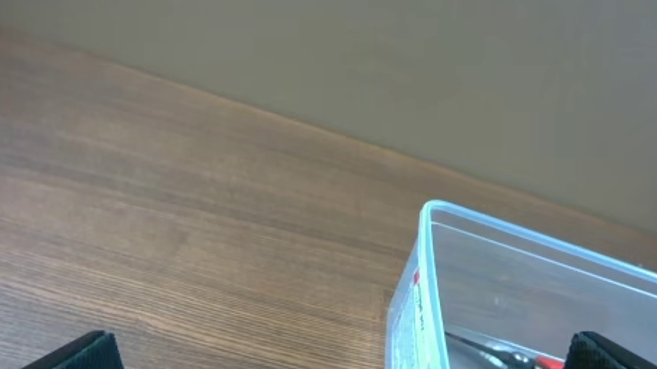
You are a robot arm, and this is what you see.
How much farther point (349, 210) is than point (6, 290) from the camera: 19 centimetres.
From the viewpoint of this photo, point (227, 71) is 60 centimetres away.
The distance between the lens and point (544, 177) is 64 centimetres.
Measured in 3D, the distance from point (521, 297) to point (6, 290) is 34 centimetres.
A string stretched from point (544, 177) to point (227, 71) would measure 45 centimetres.
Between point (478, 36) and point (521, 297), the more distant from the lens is point (478, 36).
